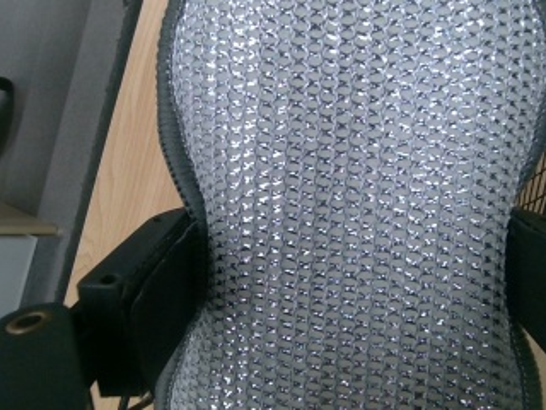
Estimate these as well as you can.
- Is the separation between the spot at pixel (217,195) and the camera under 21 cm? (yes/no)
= yes
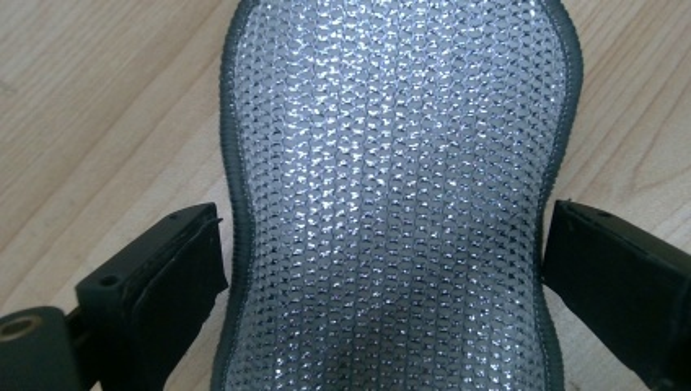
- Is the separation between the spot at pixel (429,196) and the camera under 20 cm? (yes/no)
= yes
